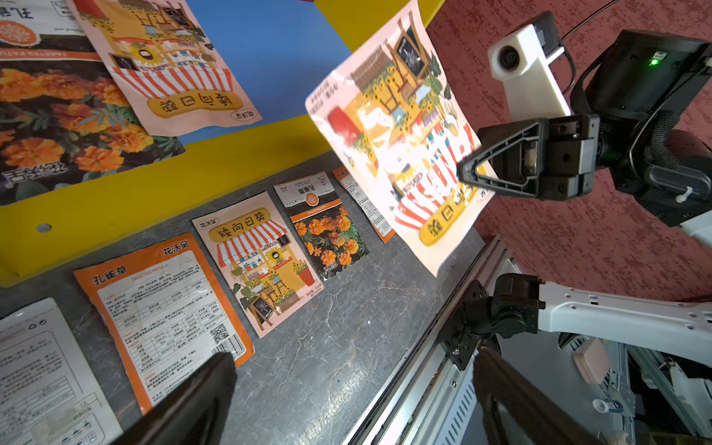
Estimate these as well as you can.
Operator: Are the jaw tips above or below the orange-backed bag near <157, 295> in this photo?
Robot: Below
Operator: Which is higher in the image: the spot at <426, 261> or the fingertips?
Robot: The spot at <426, 261>
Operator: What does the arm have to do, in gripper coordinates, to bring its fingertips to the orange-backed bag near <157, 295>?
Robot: Left: 22.3 centimetres / down: 11.1 centimetres / forward: 15.5 centimetres
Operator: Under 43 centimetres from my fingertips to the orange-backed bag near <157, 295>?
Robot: Yes
